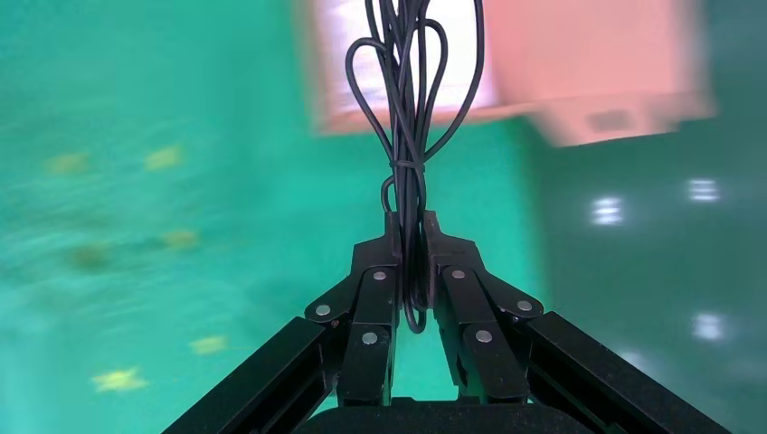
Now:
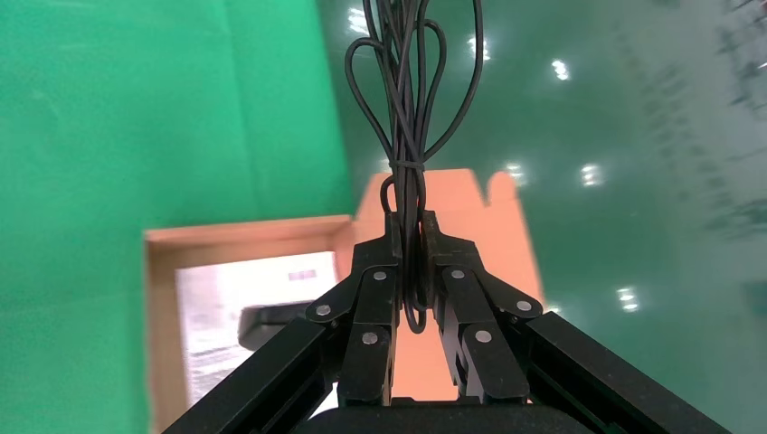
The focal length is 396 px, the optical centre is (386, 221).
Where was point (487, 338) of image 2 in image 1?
on the gripper
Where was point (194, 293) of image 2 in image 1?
out of view
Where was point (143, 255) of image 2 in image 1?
out of view
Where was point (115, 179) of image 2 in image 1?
out of view
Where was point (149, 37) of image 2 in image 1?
out of view
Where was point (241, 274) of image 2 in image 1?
out of view
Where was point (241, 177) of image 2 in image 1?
out of view
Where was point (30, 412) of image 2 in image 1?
out of view
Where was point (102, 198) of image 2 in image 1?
out of view
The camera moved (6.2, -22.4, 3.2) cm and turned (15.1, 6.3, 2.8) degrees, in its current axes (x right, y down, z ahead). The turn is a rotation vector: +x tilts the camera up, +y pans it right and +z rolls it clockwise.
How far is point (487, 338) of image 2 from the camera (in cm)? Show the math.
Same point in image 1: it moves with the camera, so can't triangulate
Depth by eye ≈ 8.9 cm
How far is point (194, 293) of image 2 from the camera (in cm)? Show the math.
Same point in image 1: out of view, so can't triangulate
Depth by eye ≈ 33.9 cm
